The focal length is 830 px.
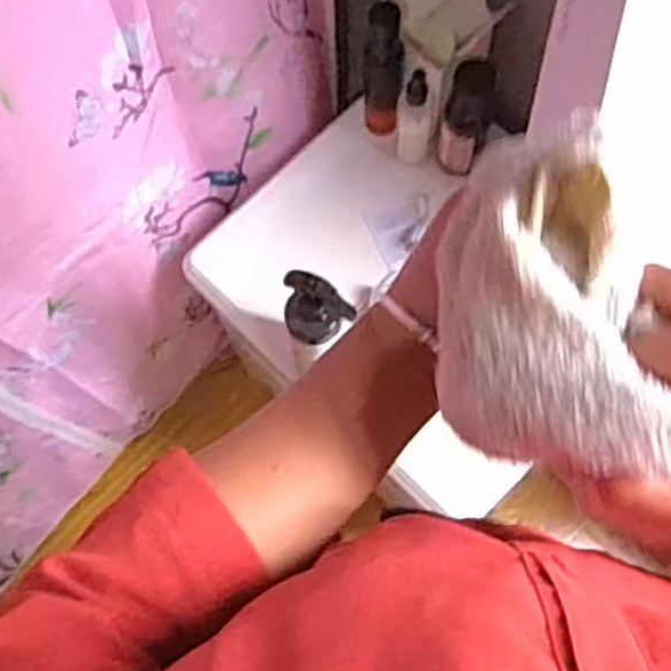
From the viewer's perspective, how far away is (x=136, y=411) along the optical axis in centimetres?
122.5

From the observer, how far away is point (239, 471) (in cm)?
34.3

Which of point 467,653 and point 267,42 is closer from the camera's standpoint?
point 467,653

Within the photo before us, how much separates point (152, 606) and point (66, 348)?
730 mm

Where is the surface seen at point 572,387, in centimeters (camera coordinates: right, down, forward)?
(8.0, 1.9, 27.9)

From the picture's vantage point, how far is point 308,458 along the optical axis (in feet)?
1.15

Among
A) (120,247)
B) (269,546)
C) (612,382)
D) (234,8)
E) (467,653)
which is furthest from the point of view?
(120,247)

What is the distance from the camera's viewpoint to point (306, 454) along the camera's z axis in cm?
35.1

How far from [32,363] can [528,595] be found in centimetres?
81.0

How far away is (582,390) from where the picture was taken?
278 millimetres

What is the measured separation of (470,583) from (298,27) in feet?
2.53

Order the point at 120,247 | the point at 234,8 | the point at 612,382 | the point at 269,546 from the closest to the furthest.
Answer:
the point at 612,382 < the point at 269,546 < the point at 234,8 < the point at 120,247

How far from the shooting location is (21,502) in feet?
3.85

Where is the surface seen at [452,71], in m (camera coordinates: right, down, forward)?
(0.121, -0.264, 0.891)

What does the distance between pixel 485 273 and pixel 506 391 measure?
0.04 meters

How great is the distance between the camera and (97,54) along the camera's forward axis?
73.2cm

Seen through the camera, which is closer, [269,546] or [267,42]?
[269,546]

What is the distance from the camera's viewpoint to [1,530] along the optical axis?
45.14 inches

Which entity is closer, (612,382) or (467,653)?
(467,653)

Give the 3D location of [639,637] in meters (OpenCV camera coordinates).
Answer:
(0.096, 0.095, 0.247)

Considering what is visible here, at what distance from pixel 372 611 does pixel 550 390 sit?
99mm

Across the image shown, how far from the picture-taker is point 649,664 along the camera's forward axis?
0.767 feet

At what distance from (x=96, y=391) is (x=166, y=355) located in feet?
0.38
